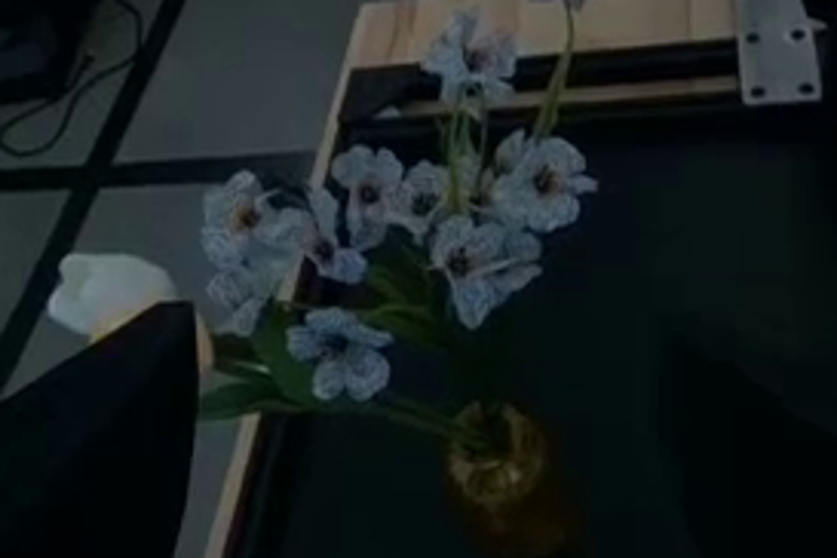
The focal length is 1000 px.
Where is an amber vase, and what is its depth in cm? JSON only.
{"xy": [507, 495], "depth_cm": 48.6}
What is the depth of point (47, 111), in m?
2.44
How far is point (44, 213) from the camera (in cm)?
218.3
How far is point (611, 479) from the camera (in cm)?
55.5
